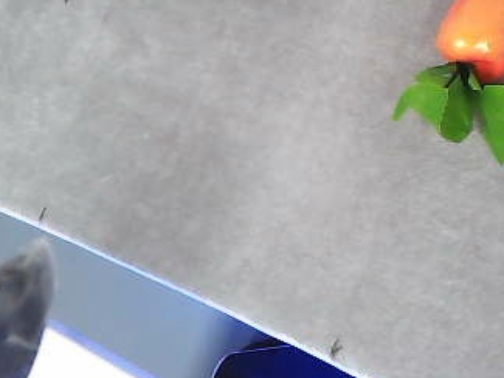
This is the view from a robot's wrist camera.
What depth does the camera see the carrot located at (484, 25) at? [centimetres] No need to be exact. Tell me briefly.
The distance from the camera to the carrot located at (484, 25) is 34 cm.

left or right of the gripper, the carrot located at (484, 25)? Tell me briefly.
From the hand's current position, the carrot located at (484, 25) is to the right.

